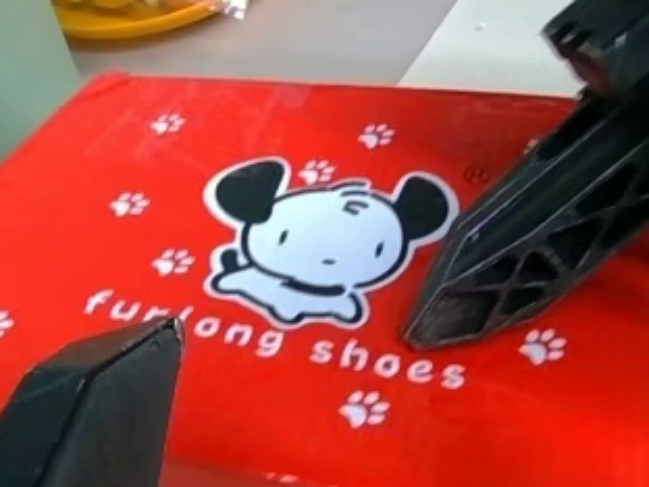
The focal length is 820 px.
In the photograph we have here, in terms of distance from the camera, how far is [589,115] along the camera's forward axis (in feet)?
0.58

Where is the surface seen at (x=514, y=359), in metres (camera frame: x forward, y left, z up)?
(0.181, -0.043, -0.026)

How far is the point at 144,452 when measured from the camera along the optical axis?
9.0cm

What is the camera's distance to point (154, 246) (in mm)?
221

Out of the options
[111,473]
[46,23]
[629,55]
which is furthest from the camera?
[46,23]

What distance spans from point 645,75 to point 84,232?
14.7cm

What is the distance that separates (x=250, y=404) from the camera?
0.17 m

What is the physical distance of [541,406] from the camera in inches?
6.75

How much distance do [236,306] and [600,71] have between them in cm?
10.1

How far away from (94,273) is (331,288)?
60 millimetres

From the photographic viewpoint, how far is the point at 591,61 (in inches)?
6.52

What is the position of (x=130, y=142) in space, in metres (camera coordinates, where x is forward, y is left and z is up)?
(0.259, 0.059, 0.031)

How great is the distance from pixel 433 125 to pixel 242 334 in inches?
3.94

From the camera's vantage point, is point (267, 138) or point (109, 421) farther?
point (267, 138)

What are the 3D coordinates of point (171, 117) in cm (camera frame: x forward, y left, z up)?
(26.9, 4.8, 4.0)

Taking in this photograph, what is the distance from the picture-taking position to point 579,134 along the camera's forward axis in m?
0.18

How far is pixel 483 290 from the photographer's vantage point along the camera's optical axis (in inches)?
7.11

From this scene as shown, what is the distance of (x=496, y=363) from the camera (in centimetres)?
18.1

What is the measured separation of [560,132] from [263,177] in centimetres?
9.6

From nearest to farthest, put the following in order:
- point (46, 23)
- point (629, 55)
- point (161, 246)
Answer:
point (629, 55) < point (161, 246) < point (46, 23)

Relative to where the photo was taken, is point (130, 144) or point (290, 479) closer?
point (290, 479)

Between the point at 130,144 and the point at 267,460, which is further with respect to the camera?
the point at 130,144

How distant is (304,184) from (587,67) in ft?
0.31
